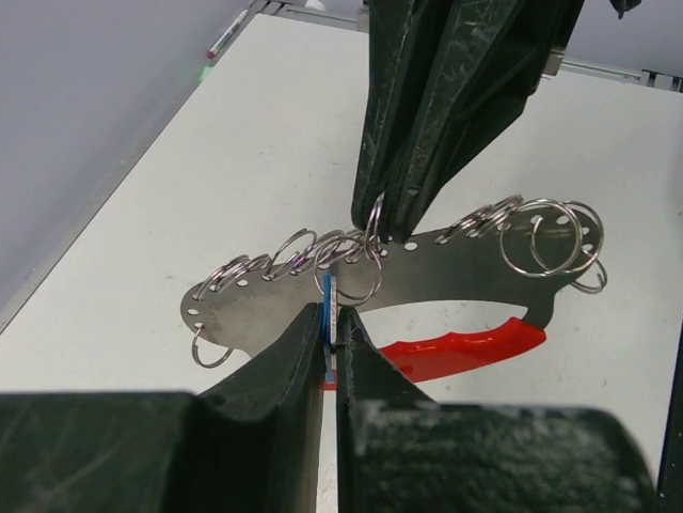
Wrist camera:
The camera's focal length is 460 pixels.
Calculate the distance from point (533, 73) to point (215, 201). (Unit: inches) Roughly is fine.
20 inches or so.
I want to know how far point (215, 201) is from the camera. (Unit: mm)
It's roughly 611 millimeters from the lens.
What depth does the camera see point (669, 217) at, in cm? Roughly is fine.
I'd estimate 51 centimeters.
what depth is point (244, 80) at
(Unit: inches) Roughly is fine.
It's about 28 inches away.
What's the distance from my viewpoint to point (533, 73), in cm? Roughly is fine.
Roughly 16 centimeters from the viewpoint.
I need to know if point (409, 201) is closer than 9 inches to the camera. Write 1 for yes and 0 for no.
1
